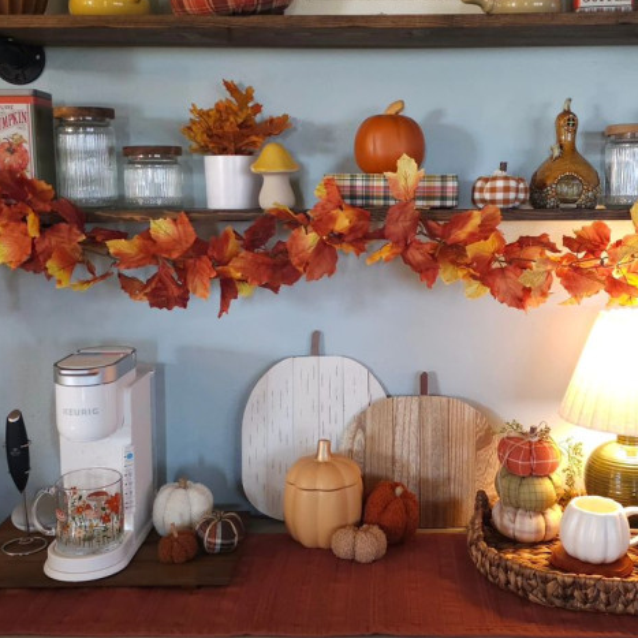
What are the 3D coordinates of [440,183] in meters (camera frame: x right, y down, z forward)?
(0.22, -0.24, 1.42)

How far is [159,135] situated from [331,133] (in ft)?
1.13

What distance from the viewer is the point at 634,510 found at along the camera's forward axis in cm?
138

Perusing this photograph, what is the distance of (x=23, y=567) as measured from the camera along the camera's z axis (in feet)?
4.77

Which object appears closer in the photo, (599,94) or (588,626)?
(588,626)

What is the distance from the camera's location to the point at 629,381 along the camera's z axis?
1379 mm

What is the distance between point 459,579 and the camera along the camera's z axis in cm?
139

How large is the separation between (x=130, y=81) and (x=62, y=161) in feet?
0.74

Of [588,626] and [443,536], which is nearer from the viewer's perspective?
[588,626]

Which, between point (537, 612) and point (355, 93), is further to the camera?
point (355, 93)

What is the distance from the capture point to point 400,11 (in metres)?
1.51

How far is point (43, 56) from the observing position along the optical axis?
5.26 feet

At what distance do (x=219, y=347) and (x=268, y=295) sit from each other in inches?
5.9

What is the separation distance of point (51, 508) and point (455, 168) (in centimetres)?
103

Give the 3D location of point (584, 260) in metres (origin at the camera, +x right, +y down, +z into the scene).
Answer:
(0.49, -0.11, 1.45)

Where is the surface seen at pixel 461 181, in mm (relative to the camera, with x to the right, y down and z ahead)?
(284, -276, 1581)

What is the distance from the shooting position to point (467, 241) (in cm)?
136

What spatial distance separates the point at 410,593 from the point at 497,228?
692mm

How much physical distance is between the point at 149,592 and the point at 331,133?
0.90 meters

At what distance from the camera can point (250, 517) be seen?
66.4 inches

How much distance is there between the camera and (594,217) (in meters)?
1.38
